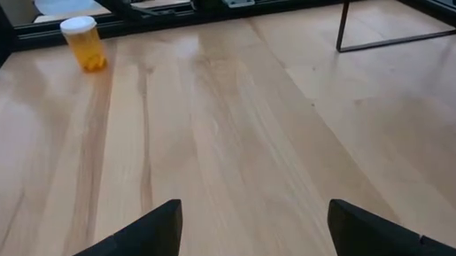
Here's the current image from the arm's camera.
* **Wrist-cam up/down from the tool axis toward the cap:** Up
* **end effector to the cap axial:** 0.325 meters
* **the cap left-right relation to gripper:** Left
